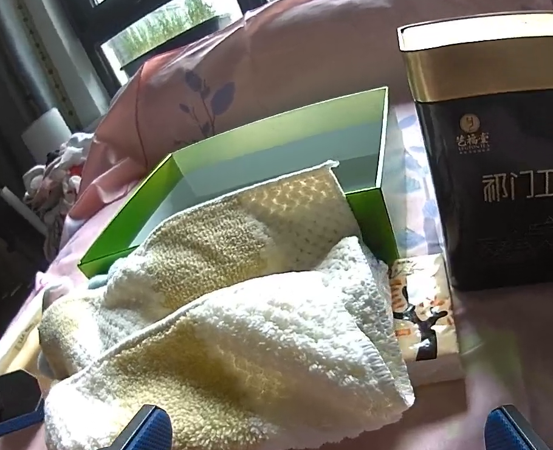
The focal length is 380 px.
Query: Camera distance of the spot at x=397, y=326?
Result: 0.171 m.
Query: Tell me if the spot at x=119, y=198 is farther away than the spot at x=496, y=385.
Result: Yep.
Query: From this vantage point, how far off is the spot at x=337, y=330?
Result: 0.130 m.
Query: distance camera the spot at x=106, y=328
Result: 0.184 m.
Query: In terms of depth, which comes first from the camera: the spot at x=8, y=320 or the spot at x=465, y=76?
Result: The spot at x=465, y=76.
Query: I need the actual distance from the spot at x=337, y=330 to the spot at x=119, y=198, not the on-screen one.
Result: 0.608 m.
